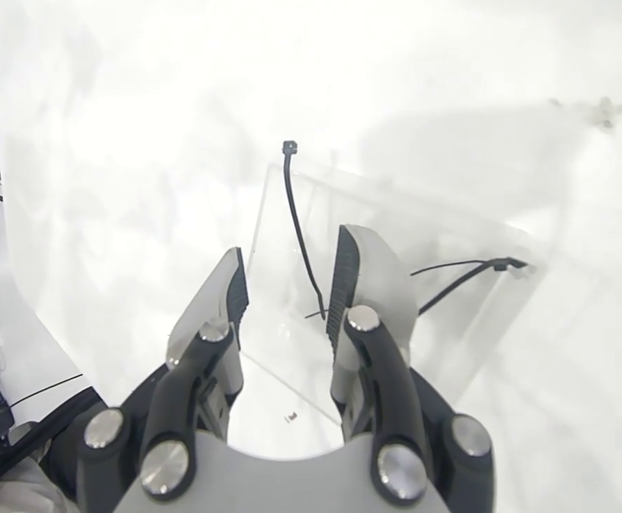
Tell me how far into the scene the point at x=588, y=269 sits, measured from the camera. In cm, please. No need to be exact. 11
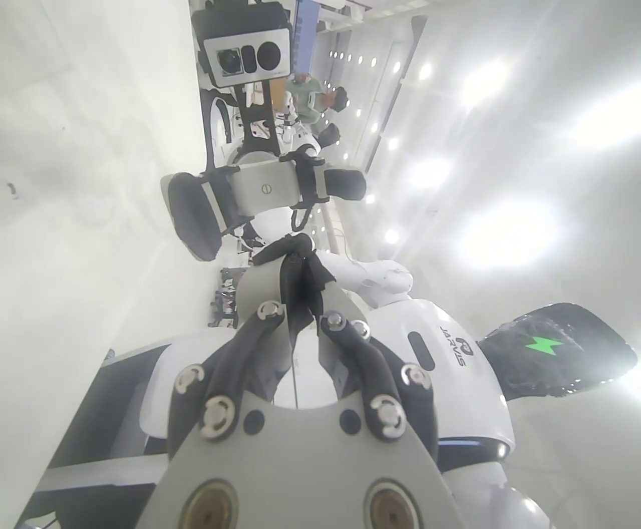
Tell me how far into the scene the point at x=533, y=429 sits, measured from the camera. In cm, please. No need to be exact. 305
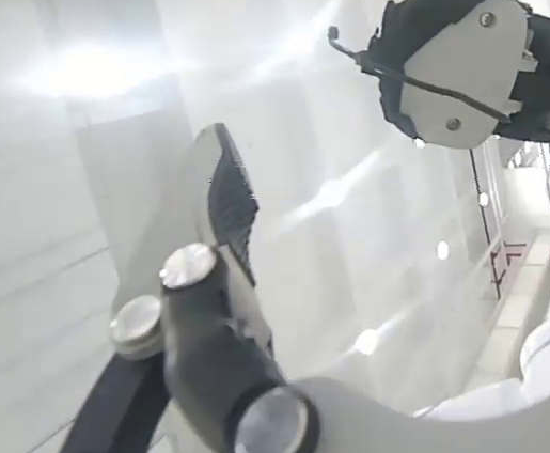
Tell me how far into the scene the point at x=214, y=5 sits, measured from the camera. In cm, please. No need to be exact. 485
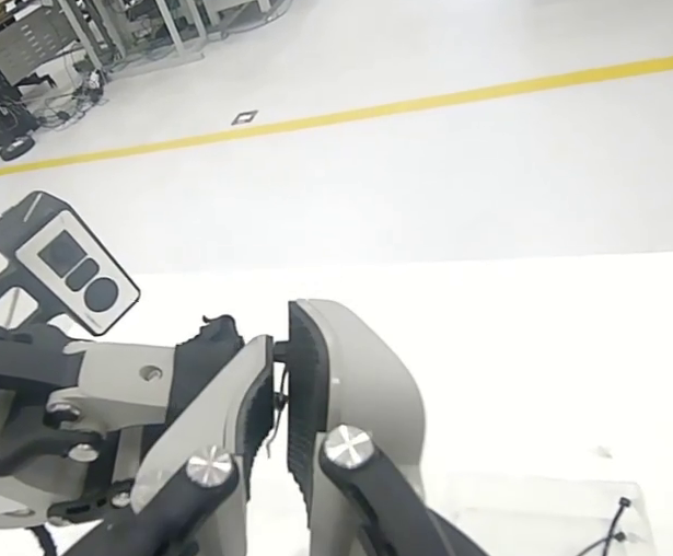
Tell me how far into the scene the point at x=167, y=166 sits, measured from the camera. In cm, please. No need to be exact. 243
